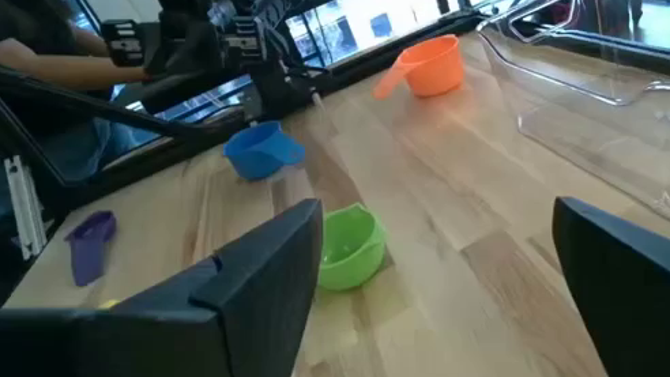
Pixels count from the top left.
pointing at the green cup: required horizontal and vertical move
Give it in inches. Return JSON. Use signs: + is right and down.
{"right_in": -1.4, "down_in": 5.0}
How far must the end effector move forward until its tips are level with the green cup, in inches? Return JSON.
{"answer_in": 6.7}
